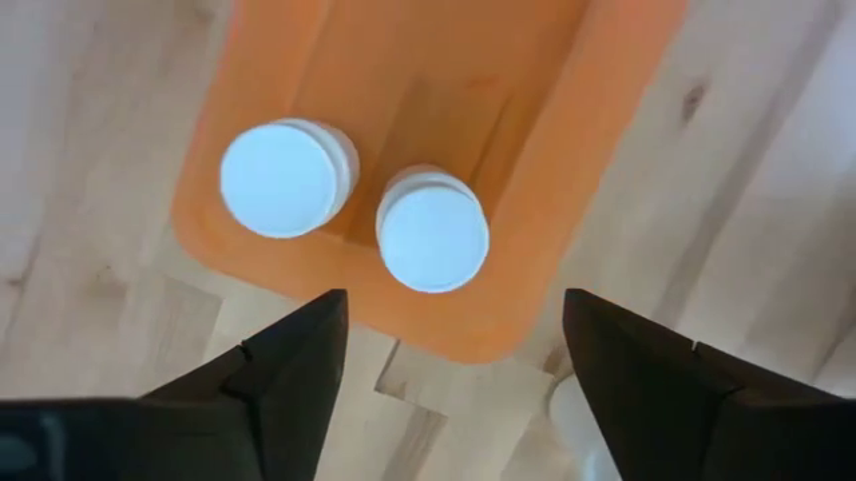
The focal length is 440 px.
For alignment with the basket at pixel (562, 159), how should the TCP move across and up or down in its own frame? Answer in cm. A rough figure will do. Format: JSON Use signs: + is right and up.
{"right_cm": 6, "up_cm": 2}
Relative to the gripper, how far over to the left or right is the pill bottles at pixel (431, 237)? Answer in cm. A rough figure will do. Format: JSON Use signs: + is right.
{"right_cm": -1}
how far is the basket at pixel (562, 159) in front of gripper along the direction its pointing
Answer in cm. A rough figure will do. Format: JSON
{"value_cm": 12}
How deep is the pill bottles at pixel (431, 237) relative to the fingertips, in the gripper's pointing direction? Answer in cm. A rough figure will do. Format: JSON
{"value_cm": 4}
